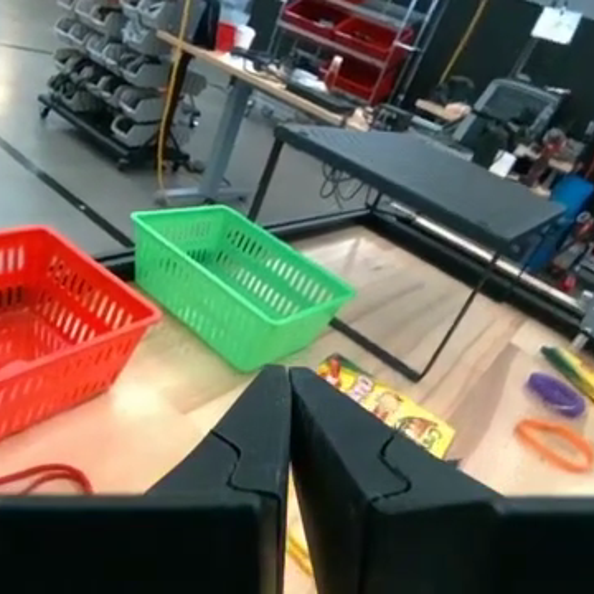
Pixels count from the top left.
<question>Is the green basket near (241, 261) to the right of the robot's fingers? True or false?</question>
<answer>false</answer>
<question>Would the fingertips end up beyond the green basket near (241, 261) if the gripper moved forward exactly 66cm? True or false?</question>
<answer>true</answer>
